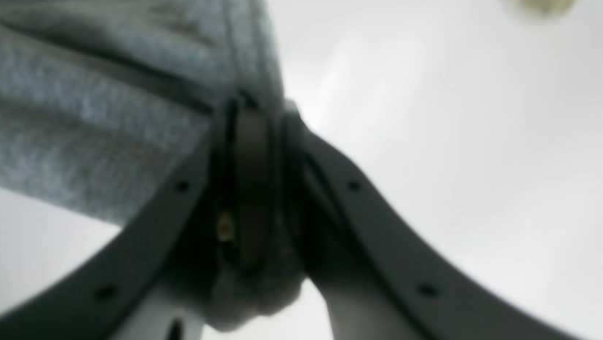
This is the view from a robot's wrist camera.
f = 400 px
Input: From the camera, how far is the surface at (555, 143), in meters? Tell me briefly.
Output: The distance between the lens and the surface at (555, 143) is 0.356 m.
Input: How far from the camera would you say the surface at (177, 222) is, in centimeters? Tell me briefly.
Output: The surface at (177, 222) has a depth from the camera of 7.3 cm.
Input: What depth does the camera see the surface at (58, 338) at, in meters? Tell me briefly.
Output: The surface at (58, 338) lies at roughly 0.048 m from the camera.
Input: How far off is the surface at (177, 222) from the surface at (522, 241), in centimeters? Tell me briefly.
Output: Measured in 3D, the distance from the surface at (522, 241) to the surface at (177, 222) is 34.7 cm.
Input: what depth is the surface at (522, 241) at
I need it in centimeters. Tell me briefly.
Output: The surface at (522, 241) is at a depth of 34.9 cm.
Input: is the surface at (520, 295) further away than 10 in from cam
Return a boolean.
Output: true
